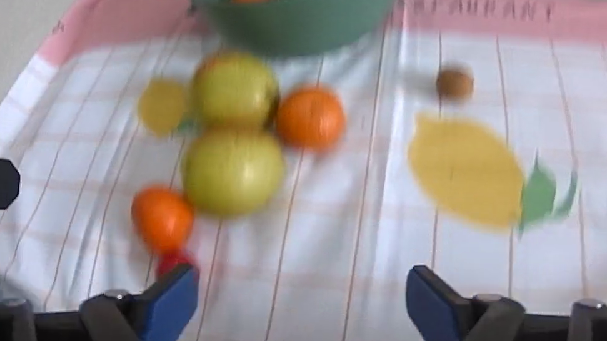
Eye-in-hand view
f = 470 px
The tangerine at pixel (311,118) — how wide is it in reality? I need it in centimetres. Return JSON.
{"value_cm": 4.8}

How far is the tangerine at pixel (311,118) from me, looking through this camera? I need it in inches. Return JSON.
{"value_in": 12.2}

